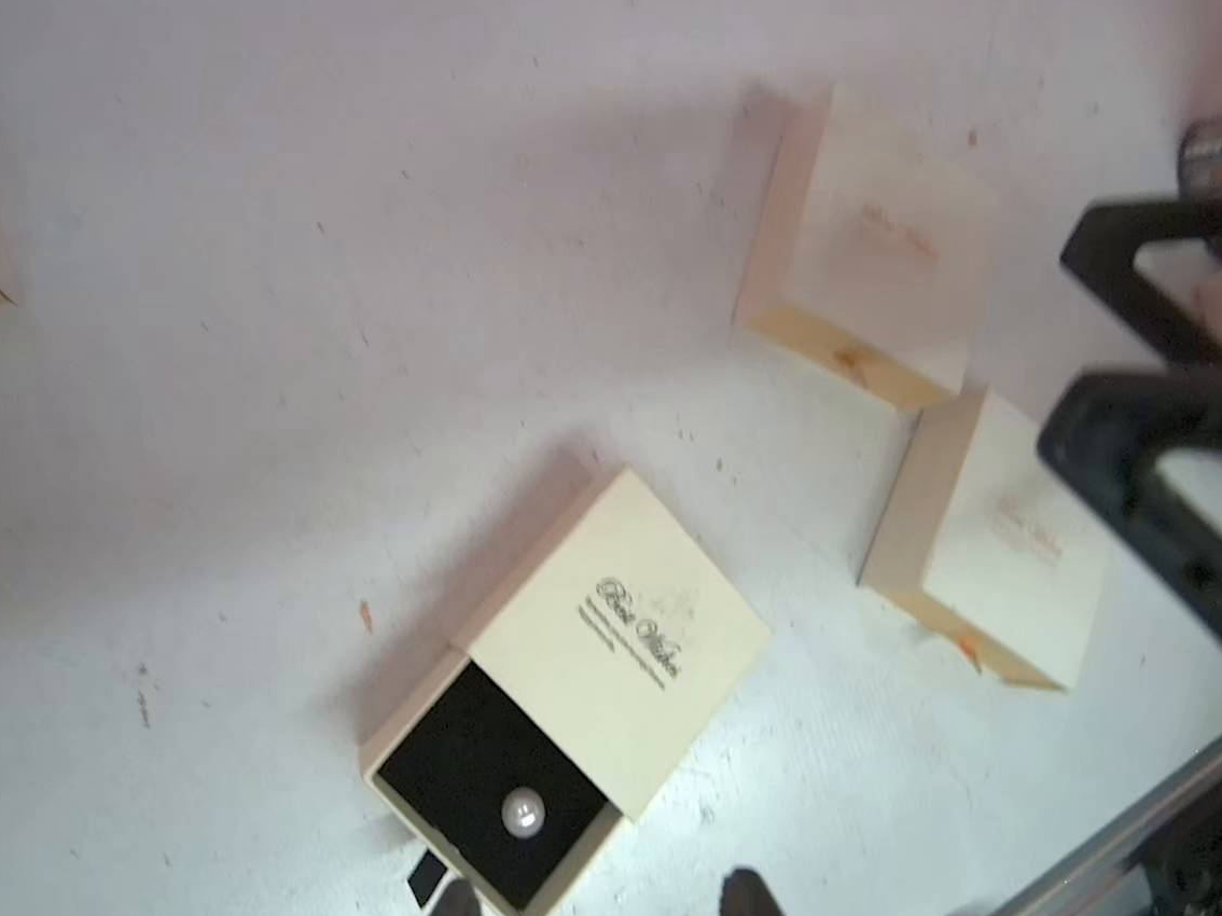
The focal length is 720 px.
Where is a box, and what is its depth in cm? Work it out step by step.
Location: (577, 688)
Endpoints: (435, 852), (701, 552)
Size in the image = sqrt((701 - 435)^2 + (852 - 552)^2) = 401 px
Real size ≈ 12.5 cm
Distance = focal length * real size / size in the image = 720 * 12.5 / 401 = 22.4 cm
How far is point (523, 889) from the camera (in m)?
0.236
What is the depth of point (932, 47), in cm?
35.4
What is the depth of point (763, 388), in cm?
30.4
